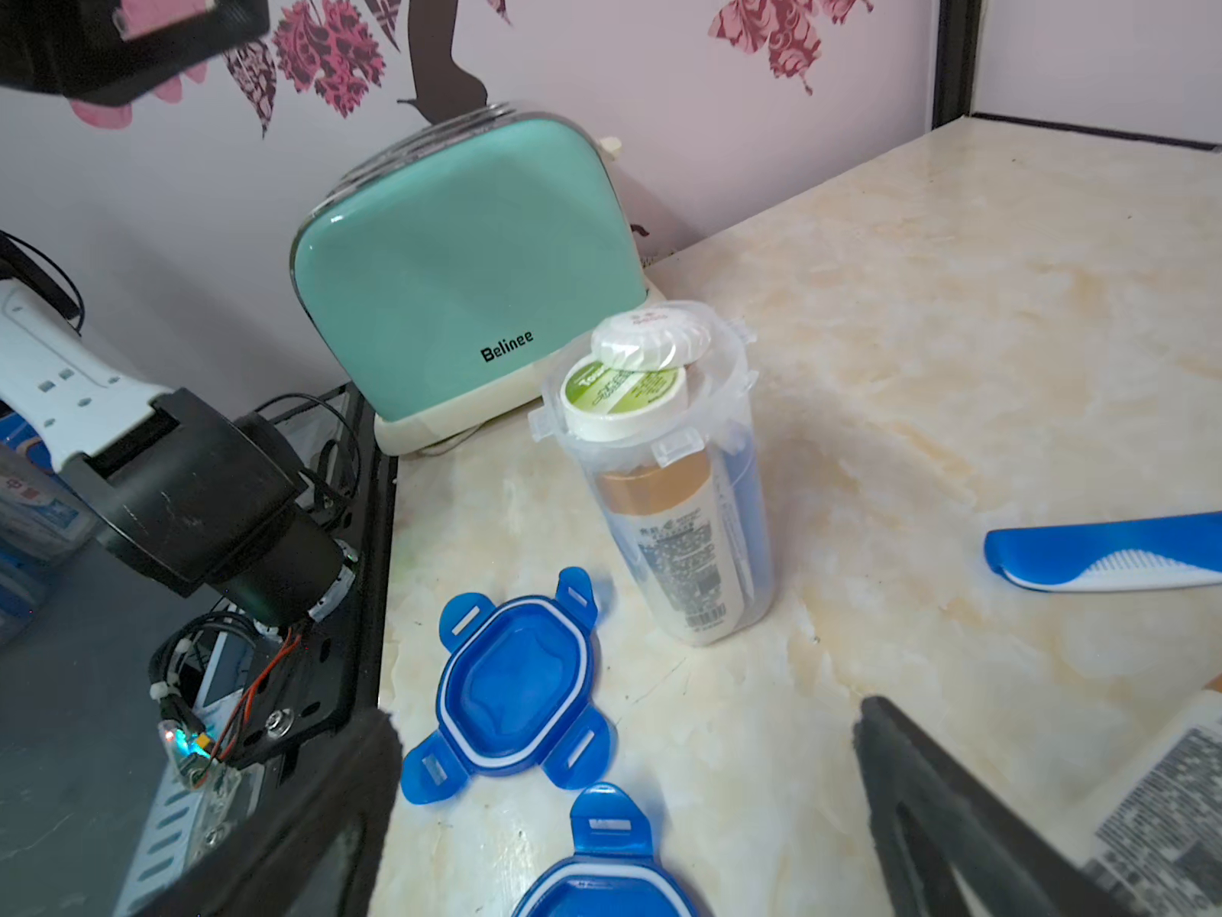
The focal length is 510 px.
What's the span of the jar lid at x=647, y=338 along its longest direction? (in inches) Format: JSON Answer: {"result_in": 1.7}
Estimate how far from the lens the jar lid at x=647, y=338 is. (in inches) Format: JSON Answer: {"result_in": 7.2}
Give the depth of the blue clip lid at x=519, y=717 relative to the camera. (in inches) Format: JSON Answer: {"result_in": 10.2}
